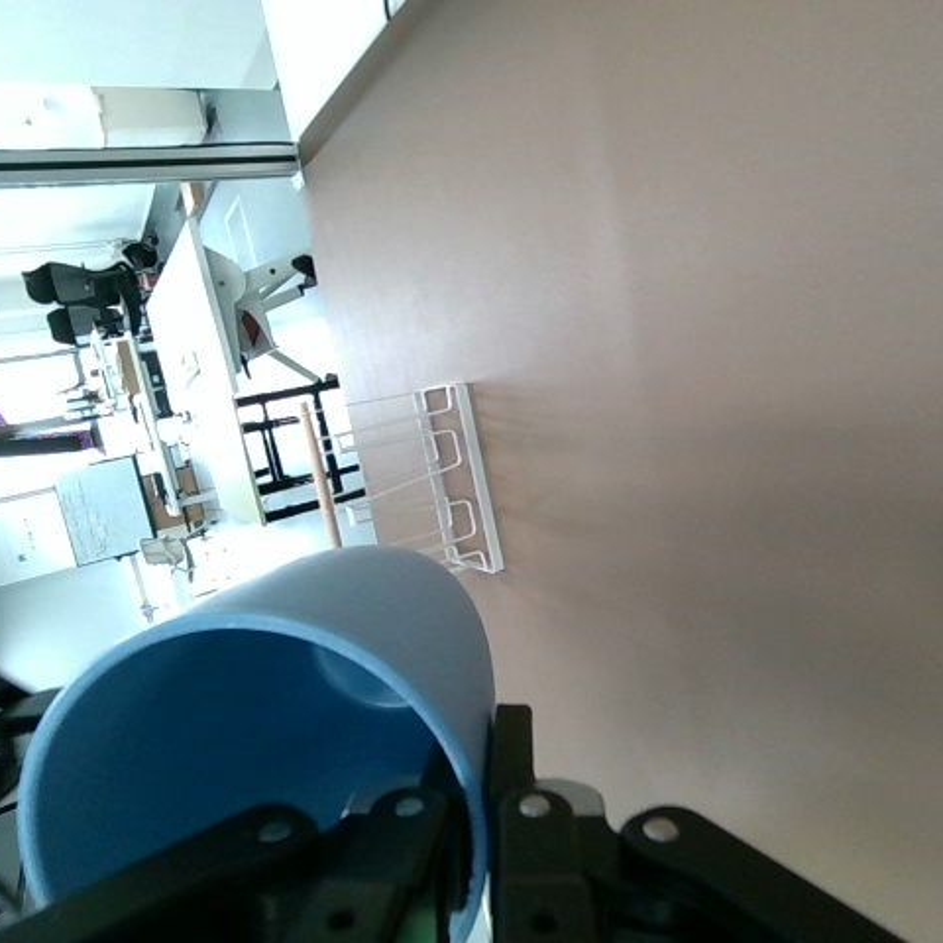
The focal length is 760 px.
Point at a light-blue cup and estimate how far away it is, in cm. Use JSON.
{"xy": [309, 688], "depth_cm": 21.8}
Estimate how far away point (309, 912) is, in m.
0.09
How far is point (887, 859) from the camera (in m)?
0.51
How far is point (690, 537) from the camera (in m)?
0.60
